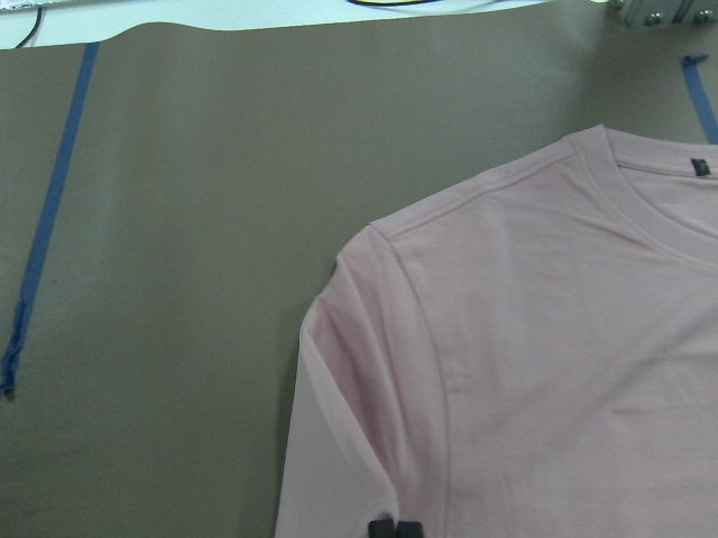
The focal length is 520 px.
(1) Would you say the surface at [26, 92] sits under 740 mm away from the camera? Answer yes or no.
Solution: Yes.
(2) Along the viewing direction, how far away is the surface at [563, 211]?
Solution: 11.5 in.
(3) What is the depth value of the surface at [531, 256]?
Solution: 11.1 in.
